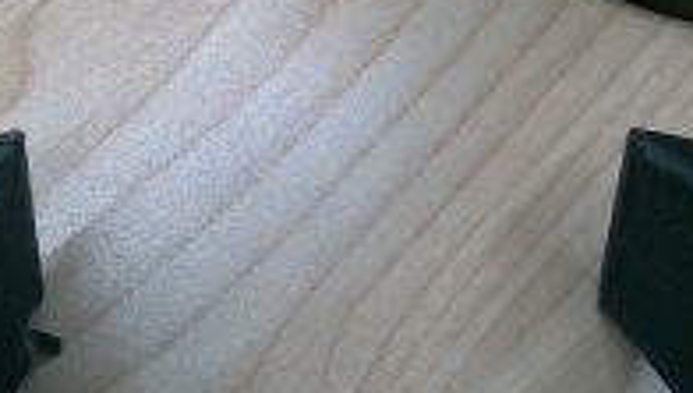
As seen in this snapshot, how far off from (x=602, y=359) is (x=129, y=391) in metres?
0.060

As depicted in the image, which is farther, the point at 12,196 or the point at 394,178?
the point at 394,178

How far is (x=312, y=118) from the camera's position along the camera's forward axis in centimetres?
11.2

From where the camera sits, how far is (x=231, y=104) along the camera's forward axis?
111 mm

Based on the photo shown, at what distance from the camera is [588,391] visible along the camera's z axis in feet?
0.324

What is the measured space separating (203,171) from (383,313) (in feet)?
0.104

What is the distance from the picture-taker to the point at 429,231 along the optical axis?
0.347 ft

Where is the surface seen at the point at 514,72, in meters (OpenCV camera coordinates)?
(0.025, -0.019, 0.118)

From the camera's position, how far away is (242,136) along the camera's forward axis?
0.358ft

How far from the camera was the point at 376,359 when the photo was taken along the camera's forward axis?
98mm

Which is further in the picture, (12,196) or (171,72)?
(171,72)

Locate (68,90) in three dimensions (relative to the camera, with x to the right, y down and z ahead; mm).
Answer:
(-41, -16, 110)

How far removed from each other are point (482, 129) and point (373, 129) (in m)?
0.016

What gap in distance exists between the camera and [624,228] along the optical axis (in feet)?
0.301

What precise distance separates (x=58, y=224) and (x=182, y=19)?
0.124ft

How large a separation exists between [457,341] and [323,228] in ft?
0.075

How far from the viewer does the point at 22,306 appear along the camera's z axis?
8.6cm

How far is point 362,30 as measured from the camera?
119 millimetres

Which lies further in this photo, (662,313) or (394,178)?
(394,178)

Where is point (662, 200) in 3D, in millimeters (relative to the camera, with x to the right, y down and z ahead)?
(33, 0, 85)

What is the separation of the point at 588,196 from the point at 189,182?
0.056 m
